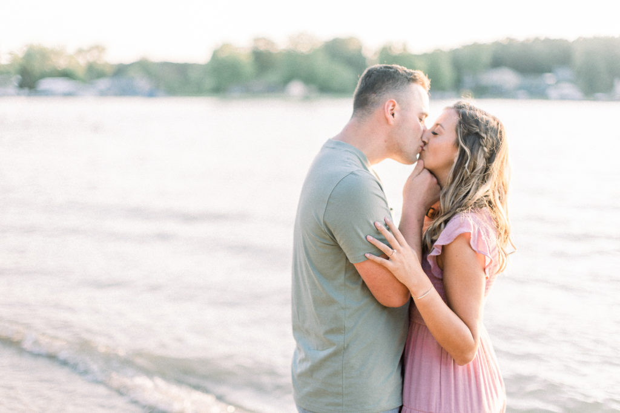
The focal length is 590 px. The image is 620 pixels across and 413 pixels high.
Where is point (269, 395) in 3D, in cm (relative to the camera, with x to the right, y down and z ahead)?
(-38, 181, 558)

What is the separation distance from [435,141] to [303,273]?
841 millimetres

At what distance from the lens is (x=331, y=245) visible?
7.68ft

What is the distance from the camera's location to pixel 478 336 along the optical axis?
236 cm

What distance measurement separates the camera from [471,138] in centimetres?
255

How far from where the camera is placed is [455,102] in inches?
104

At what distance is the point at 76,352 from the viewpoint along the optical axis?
6.13m

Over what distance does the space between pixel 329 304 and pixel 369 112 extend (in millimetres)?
886

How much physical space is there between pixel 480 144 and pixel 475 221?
361 mm

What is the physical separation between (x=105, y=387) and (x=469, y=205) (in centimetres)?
413

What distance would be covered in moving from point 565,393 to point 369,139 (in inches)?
176

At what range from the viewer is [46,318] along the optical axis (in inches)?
282

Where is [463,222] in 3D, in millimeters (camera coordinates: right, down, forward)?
(621, 64, 2367)

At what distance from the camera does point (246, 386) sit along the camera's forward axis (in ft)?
18.9

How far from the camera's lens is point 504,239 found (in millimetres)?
2547

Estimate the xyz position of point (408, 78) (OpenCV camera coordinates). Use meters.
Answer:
(0.45, -0.59, 2.70)

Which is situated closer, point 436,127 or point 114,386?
point 436,127

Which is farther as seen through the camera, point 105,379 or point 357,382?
point 105,379

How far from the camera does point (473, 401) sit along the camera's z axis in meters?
2.44

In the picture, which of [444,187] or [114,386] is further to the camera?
[114,386]

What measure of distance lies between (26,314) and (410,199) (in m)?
6.26
